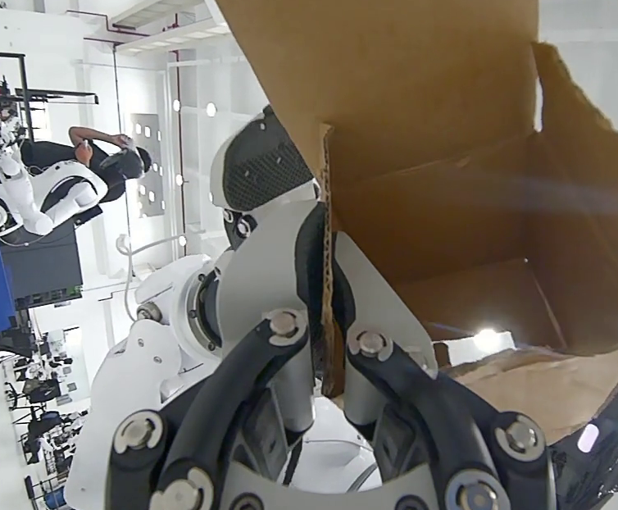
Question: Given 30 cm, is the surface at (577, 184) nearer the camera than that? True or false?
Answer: True

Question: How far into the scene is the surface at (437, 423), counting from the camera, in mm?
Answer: The surface at (437, 423) sits about 69 mm away.

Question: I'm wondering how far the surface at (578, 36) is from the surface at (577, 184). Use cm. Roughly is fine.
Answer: Roughly 537 cm.

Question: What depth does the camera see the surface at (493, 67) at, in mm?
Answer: I'd say 118 mm.

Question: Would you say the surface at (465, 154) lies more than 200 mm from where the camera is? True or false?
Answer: False

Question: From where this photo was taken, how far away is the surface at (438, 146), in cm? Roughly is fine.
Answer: Roughly 14 cm from the viewpoint.

